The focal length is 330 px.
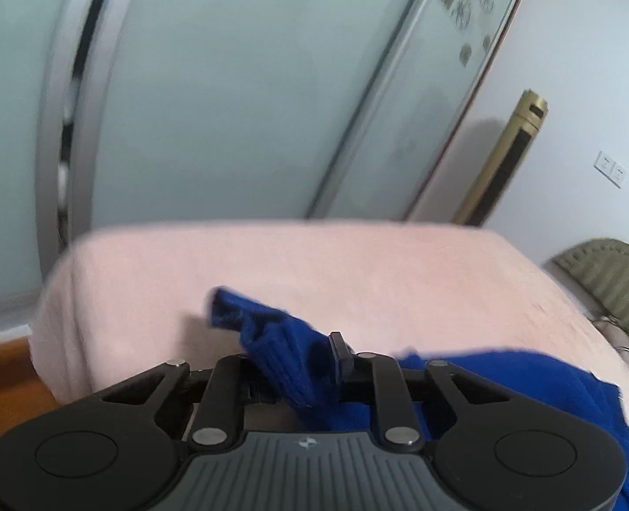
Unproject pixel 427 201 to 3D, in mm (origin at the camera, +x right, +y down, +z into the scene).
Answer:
(574, -275, 1577)

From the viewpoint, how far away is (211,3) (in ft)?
1.312

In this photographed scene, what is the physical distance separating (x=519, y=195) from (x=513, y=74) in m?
0.590

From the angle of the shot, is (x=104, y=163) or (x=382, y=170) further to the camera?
(x=382, y=170)

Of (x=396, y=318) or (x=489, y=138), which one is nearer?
(x=396, y=318)

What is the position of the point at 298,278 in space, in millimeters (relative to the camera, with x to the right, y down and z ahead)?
(-12, 17, 243)

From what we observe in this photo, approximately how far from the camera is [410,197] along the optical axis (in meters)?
1.541

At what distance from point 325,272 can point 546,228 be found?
56.20 inches

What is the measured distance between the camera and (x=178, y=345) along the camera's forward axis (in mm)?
152

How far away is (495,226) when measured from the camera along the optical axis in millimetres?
1385

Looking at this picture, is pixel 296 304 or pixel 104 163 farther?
pixel 104 163

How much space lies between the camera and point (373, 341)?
0.725 ft

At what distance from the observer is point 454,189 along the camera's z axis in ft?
4.848

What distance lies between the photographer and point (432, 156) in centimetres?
142.0

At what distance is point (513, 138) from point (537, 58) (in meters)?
0.554

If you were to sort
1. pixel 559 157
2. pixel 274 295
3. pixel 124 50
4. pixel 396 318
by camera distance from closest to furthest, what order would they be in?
pixel 274 295 → pixel 396 318 → pixel 124 50 → pixel 559 157

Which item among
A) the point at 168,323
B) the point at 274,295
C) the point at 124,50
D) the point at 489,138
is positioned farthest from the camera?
the point at 489,138

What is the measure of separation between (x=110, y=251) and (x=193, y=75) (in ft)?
1.436

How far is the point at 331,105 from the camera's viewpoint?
0.772 m

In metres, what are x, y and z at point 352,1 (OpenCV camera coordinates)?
(0.090, -0.576, 0.575)

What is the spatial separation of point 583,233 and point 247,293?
155.3cm

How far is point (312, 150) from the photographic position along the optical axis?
0.844 m

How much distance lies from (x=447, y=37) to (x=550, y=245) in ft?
3.273
